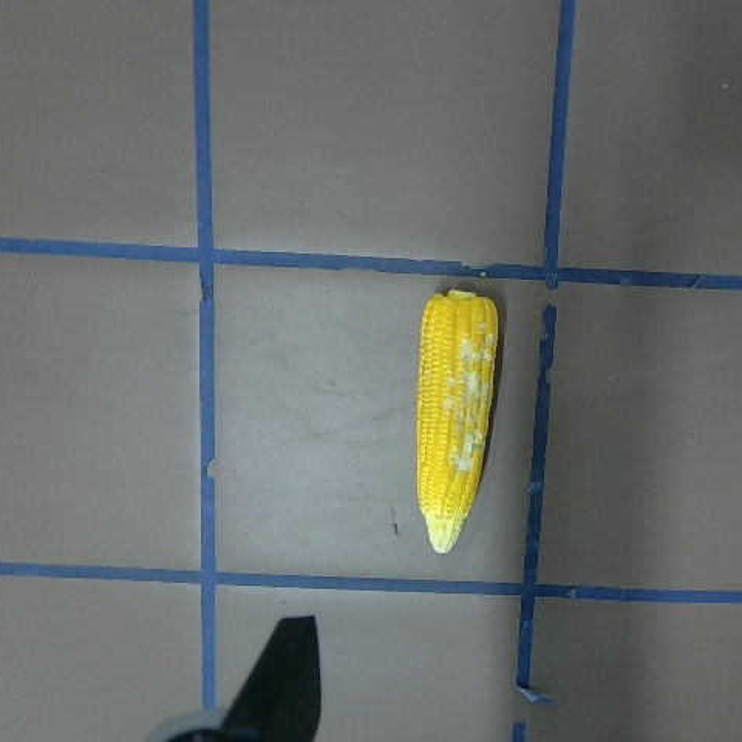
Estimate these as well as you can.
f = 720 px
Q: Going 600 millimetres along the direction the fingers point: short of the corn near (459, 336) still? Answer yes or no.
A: No
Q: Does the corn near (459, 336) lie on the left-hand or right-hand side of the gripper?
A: Left
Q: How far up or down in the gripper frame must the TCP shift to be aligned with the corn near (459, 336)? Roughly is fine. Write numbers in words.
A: Forty-seven millimetres up
